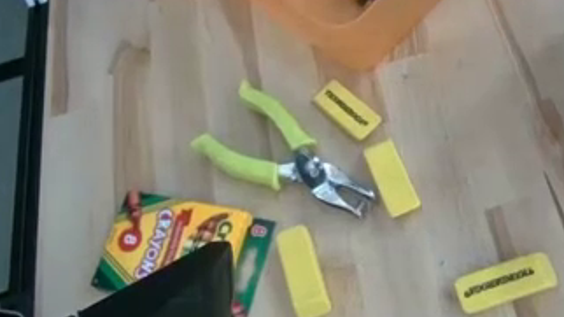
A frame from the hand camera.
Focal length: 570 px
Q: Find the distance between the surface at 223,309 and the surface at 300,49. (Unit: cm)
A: 35.9 centimetres
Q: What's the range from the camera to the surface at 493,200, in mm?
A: 346 millimetres
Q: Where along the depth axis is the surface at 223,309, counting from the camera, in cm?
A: 10.2 centimetres
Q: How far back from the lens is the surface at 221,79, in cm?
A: 45.5 centimetres
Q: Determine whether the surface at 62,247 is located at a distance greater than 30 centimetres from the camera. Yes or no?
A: yes
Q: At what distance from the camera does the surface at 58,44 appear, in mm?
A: 526 millimetres
